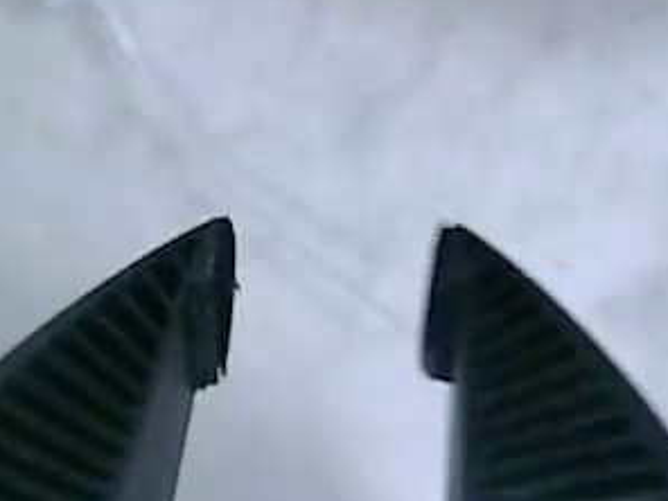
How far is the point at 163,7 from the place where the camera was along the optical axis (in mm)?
225

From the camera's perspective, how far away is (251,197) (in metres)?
0.24

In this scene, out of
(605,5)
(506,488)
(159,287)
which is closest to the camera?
(506,488)

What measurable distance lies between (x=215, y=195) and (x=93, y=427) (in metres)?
0.14

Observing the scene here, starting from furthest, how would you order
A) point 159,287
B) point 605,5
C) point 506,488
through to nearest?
1. point 605,5
2. point 159,287
3. point 506,488

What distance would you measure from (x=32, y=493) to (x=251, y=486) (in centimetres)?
16.7

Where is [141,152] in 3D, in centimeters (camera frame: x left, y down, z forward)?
(4.5, -2.3, 23.4)

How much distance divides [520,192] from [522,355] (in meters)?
0.13

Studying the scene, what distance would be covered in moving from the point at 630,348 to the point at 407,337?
5.2cm

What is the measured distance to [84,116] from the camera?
23.2 cm

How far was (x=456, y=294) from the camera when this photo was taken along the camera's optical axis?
125 mm

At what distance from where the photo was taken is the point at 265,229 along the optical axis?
239mm

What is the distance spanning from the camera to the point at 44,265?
0.24 metres

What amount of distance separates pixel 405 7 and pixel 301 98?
0.102 feet

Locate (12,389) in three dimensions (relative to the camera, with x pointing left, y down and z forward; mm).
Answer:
(33, 14, 105)

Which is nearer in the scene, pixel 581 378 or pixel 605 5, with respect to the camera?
pixel 581 378

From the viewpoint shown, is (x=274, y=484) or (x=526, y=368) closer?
(x=526, y=368)

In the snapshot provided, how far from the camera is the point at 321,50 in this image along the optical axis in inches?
8.95

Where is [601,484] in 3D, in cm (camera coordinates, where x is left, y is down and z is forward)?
(-2.4, 2.1, 9.5)

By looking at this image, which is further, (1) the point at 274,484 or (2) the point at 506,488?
(1) the point at 274,484

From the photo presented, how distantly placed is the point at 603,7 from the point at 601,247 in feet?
0.18

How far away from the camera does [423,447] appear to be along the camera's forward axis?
0.827ft

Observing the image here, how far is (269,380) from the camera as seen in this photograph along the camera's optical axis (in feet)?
0.82
